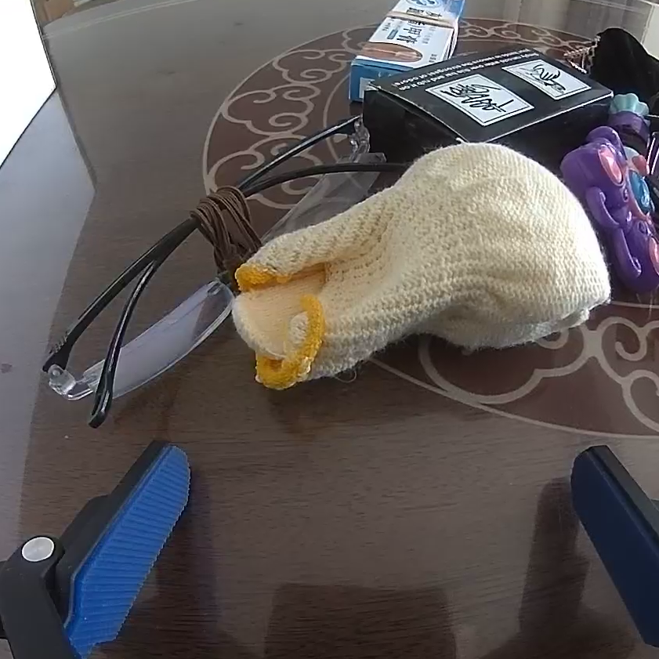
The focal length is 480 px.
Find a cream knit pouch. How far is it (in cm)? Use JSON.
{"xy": [476, 249], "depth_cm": 10.9}
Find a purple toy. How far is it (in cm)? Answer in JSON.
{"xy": [607, 179], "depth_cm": 13.3}
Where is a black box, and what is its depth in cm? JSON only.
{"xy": [525, 101], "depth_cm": 16.8}
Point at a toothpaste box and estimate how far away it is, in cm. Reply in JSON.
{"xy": [416, 34], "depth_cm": 23.1}
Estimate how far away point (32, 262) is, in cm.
15.8
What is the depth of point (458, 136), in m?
0.151
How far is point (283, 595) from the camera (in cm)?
9.8
